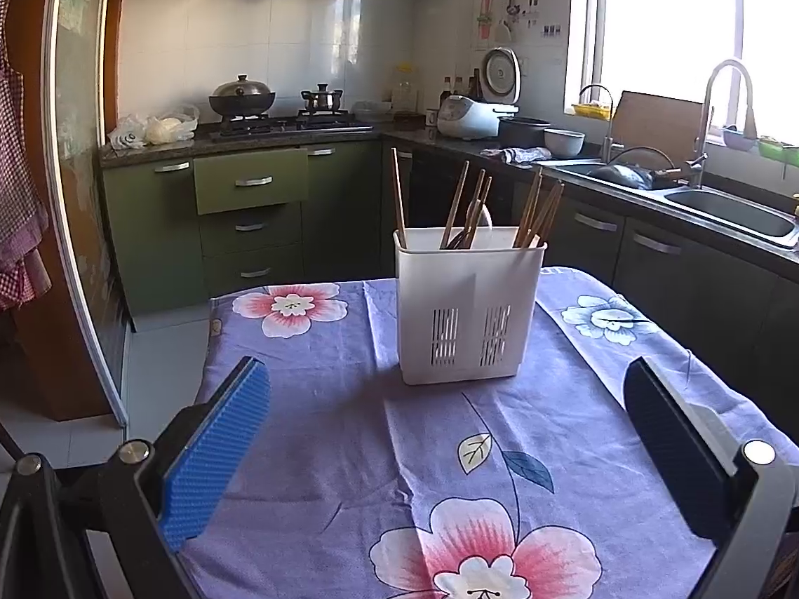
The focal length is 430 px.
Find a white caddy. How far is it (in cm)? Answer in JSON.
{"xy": [466, 305], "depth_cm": 41.6}
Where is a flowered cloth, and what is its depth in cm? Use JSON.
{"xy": [337, 457], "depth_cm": 33.8}
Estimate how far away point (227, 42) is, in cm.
186.4
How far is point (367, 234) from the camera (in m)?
2.07
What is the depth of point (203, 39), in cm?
178.2
